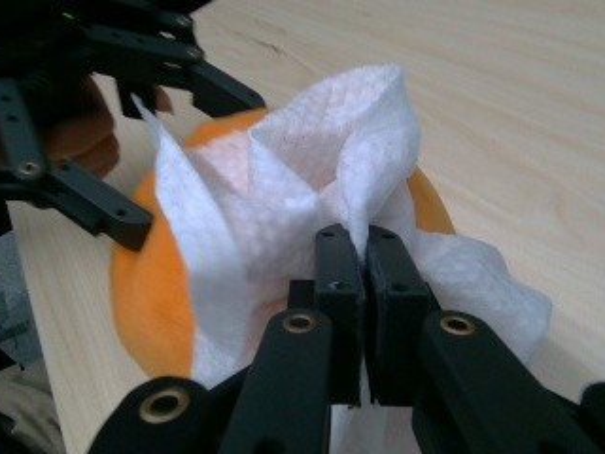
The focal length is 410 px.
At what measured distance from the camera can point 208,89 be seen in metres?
0.202

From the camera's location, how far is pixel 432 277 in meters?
0.104

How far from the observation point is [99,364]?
0.699 feet

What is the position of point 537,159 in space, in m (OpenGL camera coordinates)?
(0.124, 0.035, -0.212)

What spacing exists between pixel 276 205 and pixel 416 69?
0.228 metres

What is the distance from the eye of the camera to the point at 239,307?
0.351ft

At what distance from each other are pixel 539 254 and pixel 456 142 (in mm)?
85

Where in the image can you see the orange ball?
[144,292]

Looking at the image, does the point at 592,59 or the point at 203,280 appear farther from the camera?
the point at 592,59

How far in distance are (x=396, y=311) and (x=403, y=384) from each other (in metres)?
0.014

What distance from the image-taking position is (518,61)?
0.872ft

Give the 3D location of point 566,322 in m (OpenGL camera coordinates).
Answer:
(0.104, -0.038, -0.159)

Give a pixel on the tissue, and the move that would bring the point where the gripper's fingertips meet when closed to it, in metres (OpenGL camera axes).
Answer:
[311, 171], offset (-0.009, 0.025, -0.025)

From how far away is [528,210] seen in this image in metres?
0.195

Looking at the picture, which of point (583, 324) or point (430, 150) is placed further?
point (430, 150)

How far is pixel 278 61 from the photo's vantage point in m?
0.360

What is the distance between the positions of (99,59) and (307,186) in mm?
131

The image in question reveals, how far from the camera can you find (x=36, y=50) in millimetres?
165

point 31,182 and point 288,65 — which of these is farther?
point 288,65
